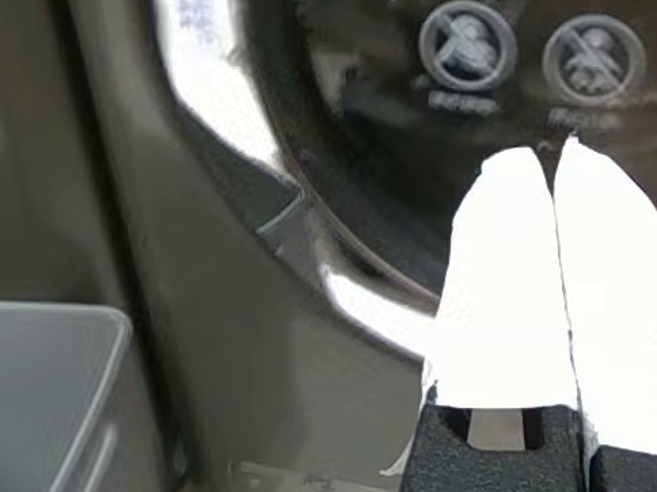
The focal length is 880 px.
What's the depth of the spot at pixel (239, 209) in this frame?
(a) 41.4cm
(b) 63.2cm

(b)

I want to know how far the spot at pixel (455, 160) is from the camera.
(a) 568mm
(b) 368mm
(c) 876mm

(a)

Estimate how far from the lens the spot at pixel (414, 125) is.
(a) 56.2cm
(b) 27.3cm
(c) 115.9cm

(a)

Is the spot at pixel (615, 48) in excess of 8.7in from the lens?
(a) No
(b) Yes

(b)

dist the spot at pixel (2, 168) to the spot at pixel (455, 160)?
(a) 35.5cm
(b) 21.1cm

(a)

